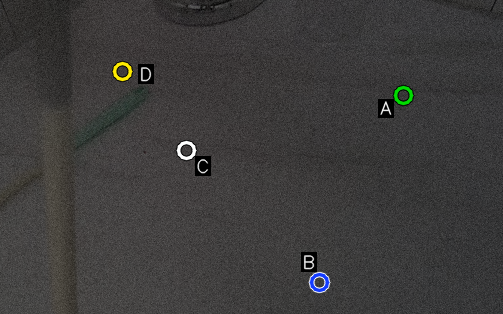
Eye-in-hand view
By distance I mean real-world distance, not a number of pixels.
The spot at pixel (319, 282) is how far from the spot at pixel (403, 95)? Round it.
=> about 20 centimetres
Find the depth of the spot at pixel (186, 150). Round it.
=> about 43 centimetres
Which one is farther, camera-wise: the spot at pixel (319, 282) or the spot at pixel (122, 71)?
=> the spot at pixel (122, 71)
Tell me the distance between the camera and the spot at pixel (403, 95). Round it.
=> about 47 centimetres
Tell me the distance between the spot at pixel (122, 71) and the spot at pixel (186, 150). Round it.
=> about 15 centimetres
